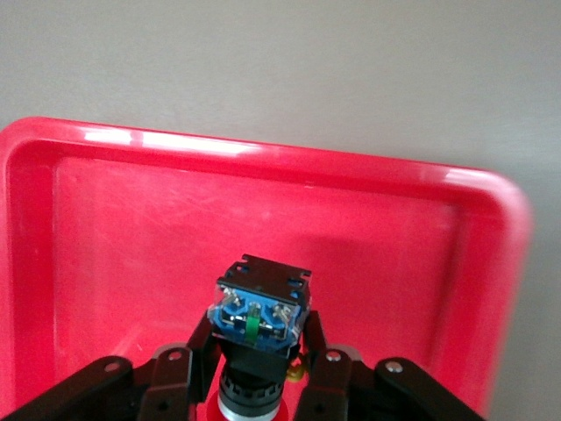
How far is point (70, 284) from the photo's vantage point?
0.253m

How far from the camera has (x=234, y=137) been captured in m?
0.230

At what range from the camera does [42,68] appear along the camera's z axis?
0.741 feet

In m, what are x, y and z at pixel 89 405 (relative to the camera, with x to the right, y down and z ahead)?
(-0.055, 0.054, 0.095)

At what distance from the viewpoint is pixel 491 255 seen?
21.3cm

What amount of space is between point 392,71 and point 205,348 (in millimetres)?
197

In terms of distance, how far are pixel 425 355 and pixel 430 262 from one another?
0.072m

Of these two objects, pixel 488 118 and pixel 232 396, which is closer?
pixel 232 396

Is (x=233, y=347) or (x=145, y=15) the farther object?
(x=145, y=15)

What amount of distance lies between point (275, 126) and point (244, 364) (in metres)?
0.150

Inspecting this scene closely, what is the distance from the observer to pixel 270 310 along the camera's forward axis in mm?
128

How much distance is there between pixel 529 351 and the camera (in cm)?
25.0

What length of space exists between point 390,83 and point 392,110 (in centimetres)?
1.7

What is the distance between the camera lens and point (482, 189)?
0.658 feet

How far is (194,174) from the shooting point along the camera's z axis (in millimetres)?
235

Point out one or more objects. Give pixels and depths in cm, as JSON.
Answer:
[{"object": "red-capped button", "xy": [260, 330], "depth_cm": 13.0}]

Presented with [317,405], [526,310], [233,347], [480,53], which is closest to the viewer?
[317,405]

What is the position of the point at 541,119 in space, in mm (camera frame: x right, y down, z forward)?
(169, -62, 221)
